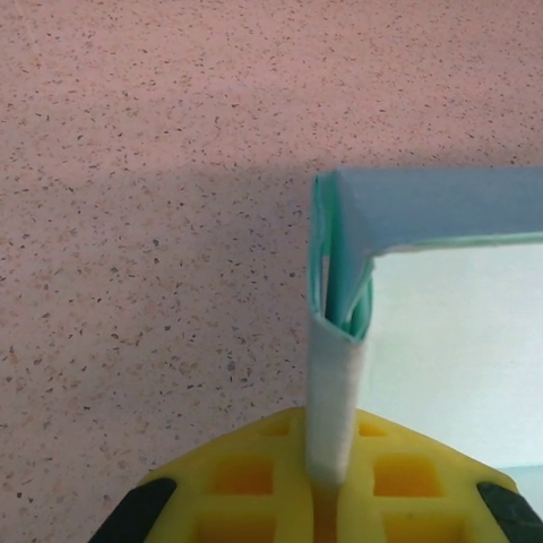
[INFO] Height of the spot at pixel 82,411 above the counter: 0.0 cm
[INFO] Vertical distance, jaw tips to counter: 13.2 cm
